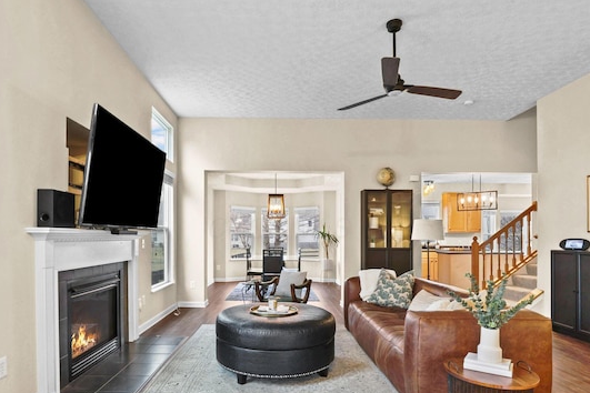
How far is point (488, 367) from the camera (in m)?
2.191
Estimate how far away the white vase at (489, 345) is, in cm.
222.3
